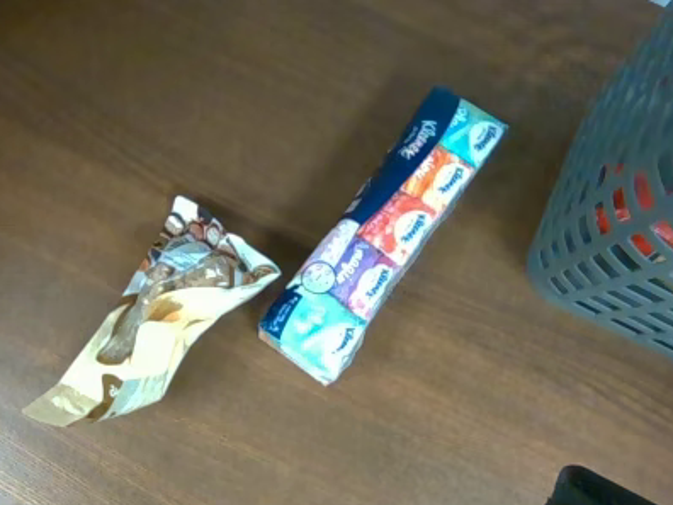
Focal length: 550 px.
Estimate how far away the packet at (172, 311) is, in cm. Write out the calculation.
Physical size ~ 17.8 cm
Endpoints: (95, 420), (229, 233)
Size in pixels = sqrt((229 - 95)**2 + (420 - 233)**2) = 230 px
Distance = focal length * physical size / size in pixels = 550 * 17.8 / 230 = 42.6 cm
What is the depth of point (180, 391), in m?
0.466
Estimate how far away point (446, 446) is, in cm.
46.4
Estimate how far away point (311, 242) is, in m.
0.499
